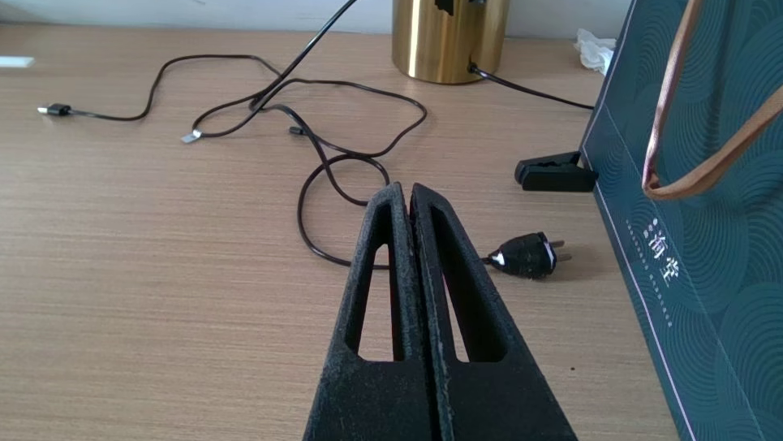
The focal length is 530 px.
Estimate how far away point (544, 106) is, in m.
0.53
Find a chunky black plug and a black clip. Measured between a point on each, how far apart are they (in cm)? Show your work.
Chunky black plug: at (531, 253), depth ≈ 36.3 cm
Black clip: at (555, 172), depth ≈ 43.0 cm
Gap in the image plane ≈ 7.4 cm
Depth gap = 43.0 − 36.3 = 6.7 cm
Straight-line distance = √(gap in the image plane² + depth gap²) = √(7.4² + 6.7²) = 10.0 cm
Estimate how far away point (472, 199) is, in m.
0.43
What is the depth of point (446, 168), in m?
0.46
